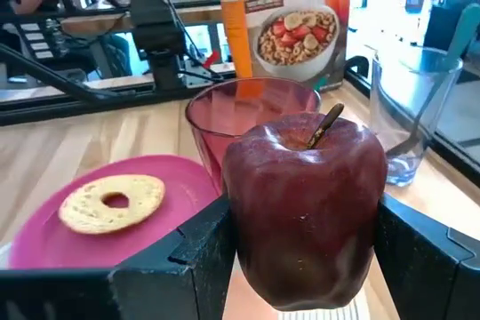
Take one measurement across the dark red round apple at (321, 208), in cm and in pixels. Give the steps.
True size: about 4.7 cm
Edge pixels: (234, 225), (380, 198)
Apparent size = sqrt((380 - 234)^2 + (225 - 198)^2) = 148 px
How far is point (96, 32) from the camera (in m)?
1.383
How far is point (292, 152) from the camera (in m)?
0.088
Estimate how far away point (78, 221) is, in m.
0.288
